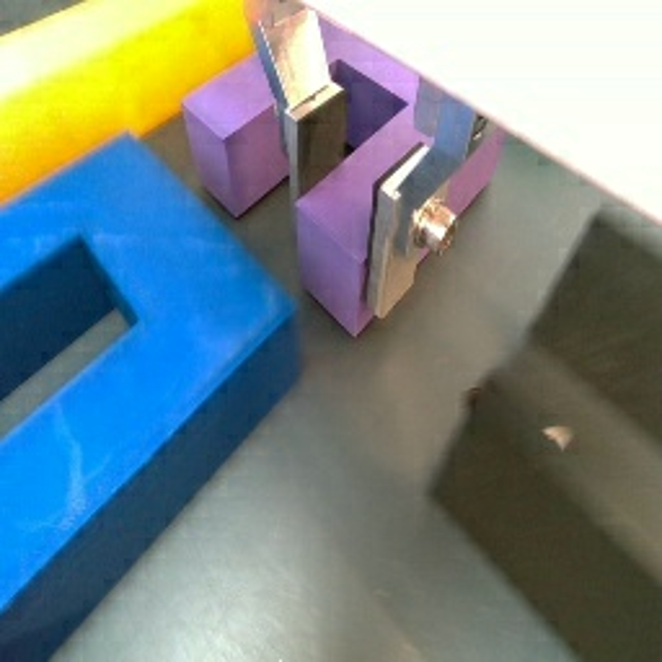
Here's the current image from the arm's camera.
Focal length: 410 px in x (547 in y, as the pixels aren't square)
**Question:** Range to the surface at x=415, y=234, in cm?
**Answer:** about 12.8 centimetres

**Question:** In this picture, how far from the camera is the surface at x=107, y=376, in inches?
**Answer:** about 4.4 inches

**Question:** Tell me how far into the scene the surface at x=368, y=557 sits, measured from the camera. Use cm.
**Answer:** about 11.9 centimetres

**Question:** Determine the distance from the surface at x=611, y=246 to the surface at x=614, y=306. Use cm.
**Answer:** about 1.5 centimetres

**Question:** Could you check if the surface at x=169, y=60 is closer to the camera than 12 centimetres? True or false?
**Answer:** false

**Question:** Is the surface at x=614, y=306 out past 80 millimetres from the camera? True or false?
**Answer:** true

